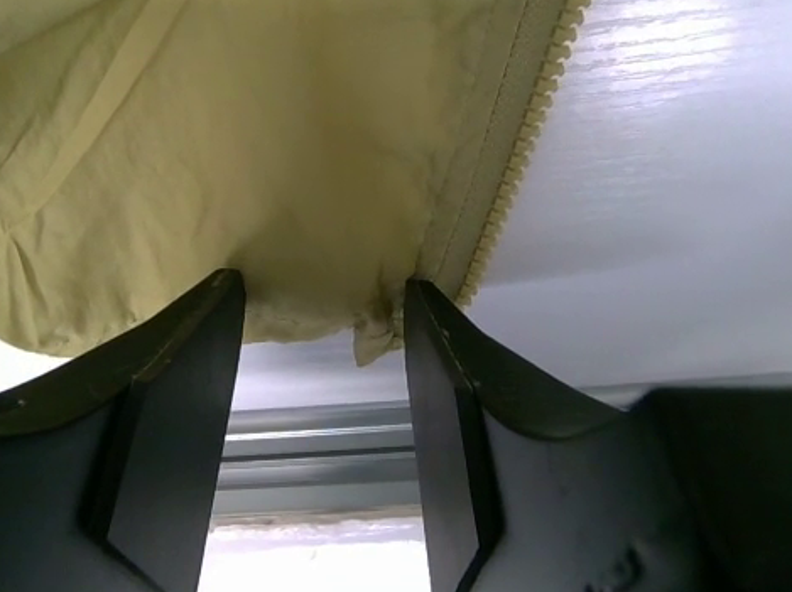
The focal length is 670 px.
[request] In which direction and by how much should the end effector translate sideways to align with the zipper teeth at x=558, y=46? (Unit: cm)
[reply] Right 4.3 centimetres
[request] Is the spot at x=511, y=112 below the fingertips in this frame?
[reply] No
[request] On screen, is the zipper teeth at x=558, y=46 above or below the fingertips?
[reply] Above
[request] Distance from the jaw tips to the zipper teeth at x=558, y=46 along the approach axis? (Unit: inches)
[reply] Around 0.6 inches
